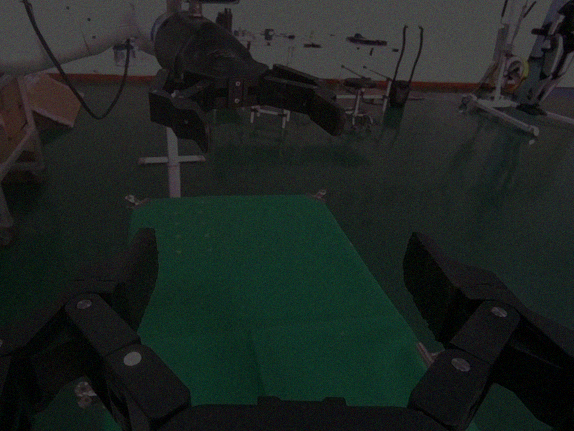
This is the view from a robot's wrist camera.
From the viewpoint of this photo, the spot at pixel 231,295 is 36.6 inches away.
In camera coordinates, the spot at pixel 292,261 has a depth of 41.2 inches.
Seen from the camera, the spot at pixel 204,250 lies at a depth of 42.2 inches.
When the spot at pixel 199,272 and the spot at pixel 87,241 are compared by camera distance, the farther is the spot at pixel 87,241.
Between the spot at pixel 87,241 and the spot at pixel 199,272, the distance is 59.3 inches.
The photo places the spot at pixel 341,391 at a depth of 28.9 inches.
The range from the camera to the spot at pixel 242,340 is 32.3 inches.
